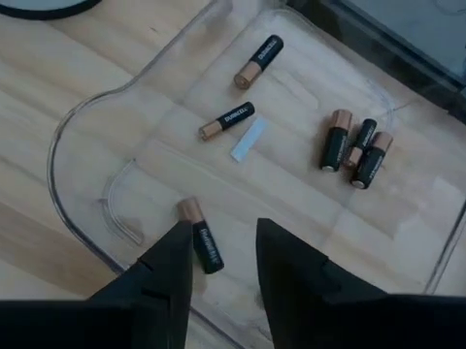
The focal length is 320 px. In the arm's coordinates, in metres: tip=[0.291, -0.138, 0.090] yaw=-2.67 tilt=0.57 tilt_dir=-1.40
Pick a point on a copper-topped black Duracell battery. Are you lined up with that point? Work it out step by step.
Copper-topped black Duracell battery: pixel (206, 246)
Going straight down, the gripper lands at: (173, 231)
Offset right in the image ≈ 0.021 m
Offset up in the image ≈ -0.010 m
Image right, in the arm's axes = (cos(yaw), sin(yaw)) = (cos(-2.67), sin(-2.67)) = (-0.891, -0.454)
Image up, in the arm's axes = (-sin(yaw), cos(yaw)) = (0.454, -0.891)
Move = offset right * image right + offset up * image up = 0.021 * (-0.891, -0.454) + (-0.010) * (0.454, -0.891) = (-0.023, -0.001) m
Goal = tip + move = (0.291, -0.138) + (-0.023, -0.001) = (0.268, -0.139) m
Length of the move = sqrt((-0.023)^2 + (-0.001)^2) = 0.023 m
Lined up (within 0.02 m)? 0.023 >= 0.02, so no
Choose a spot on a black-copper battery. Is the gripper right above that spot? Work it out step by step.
Black-copper battery: pixel (335, 145)
Going straight down, the gripper lands at: (173, 231)
Offset right in the image ≈ 0.123 m
Offset up in the image ≈ 0.064 m
Image right, in the arm's axes = (cos(yaw), sin(yaw)) = (cos(-2.67), sin(-2.67)) = (-0.891, -0.454)
Image up, in the arm's axes = (-sin(yaw), cos(yaw)) = (0.454, -0.891)
Move = offset right * image right + offset up * image up = 0.123 * (-0.891, -0.454) + 0.064 * (0.454, -0.891) = (-0.081, -0.113) m
Goal = tip + move = (0.291, -0.138) + (-0.081, -0.113) = (0.210, -0.251) m
Length of the move = sqrt((-0.081)^2 + (-0.113)^2) = 0.139 m
Lined up (within 0.02 m)? 0.139 >= 0.02, so no
